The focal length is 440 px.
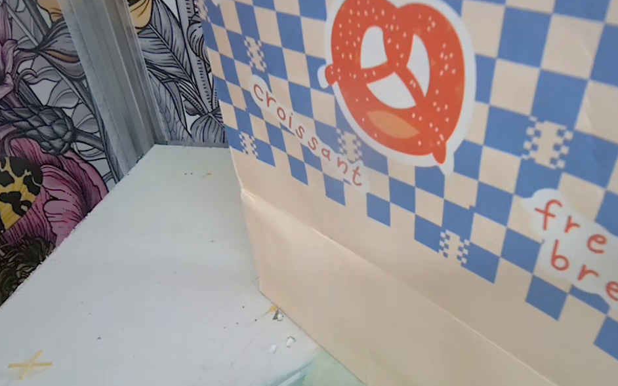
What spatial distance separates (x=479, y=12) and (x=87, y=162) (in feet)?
1.407

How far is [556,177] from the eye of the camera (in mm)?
110

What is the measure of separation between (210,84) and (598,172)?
42.1cm

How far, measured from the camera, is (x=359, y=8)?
13.9 centimetres

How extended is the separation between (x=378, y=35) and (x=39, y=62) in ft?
1.180

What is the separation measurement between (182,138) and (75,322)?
0.263m

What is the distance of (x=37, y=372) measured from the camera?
0.863ft

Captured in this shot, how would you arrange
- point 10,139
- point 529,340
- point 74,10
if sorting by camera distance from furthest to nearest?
point 74,10 > point 10,139 > point 529,340

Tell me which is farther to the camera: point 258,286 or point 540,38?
point 258,286

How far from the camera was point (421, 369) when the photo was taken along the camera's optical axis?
18.9 centimetres

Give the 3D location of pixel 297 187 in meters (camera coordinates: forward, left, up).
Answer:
(0.210, 0.004, 0.001)

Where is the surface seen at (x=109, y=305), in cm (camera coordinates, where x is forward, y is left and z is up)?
(30.0, 12.5, -7.0)

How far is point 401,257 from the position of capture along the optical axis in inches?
6.75

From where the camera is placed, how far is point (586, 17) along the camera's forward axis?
93 millimetres

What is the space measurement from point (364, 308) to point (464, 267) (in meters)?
0.070

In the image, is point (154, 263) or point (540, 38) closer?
point (540, 38)

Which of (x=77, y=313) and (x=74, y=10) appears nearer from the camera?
(x=77, y=313)

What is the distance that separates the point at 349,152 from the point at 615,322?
10.4cm

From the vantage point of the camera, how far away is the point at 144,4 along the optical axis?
1.495 ft

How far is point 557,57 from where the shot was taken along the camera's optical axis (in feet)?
0.329

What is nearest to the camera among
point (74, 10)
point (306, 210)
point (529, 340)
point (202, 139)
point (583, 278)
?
point (583, 278)

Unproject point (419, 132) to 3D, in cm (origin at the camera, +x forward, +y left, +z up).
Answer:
(14.1, -3.6, 1.8)

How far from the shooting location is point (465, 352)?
16.2 cm
